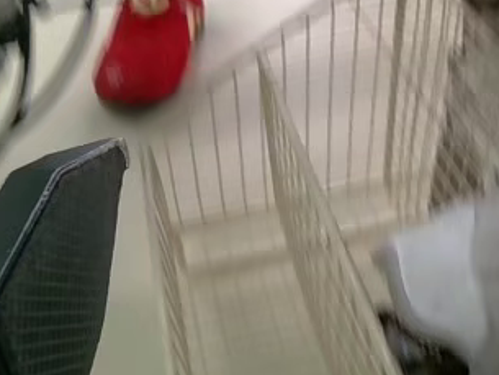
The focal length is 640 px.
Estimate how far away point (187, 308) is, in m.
0.371
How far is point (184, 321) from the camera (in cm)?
36.3
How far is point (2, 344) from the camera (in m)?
0.061
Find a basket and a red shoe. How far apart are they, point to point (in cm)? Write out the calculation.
Basket: at (244, 205), depth ≈ 42.8 cm
Red shoe: at (141, 69), depth ≈ 51.2 cm
Offset across the image ≈ 13.3 cm
Depth offset = 51.2 - 42.8 = 8.4 cm
Straight-line distance = sqrt(offset across the image^2 + depth offset^2) = sqrt(13.3^2 + 8.4^2) = 15.7 cm
